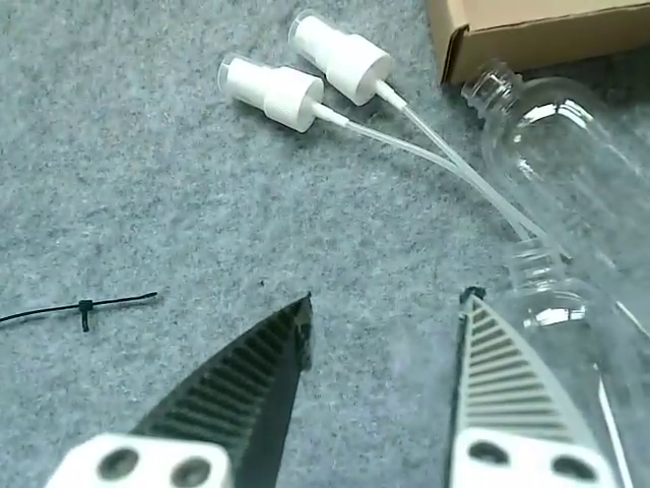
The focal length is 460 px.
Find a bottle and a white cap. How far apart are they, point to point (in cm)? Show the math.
Bottle: pixel (565, 162), depth ≈ 17.8 cm
White cap: pixel (285, 92), depth ≈ 18.3 cm
Gap across the image ≈ 11.2 cm
Depth gap = 18.3 - 17.8 = 0.5 cm
Straight-line distance = sqrt(gap across the image^2 + depth gap^2) = sqrt(11.2^2 + 0.5^2) = 11.2 cm
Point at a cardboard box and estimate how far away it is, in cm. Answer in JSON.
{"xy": [529, 35], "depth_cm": 15.6}
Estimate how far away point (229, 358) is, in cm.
10.7
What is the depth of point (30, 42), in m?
0.23
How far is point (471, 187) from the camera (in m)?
0.19
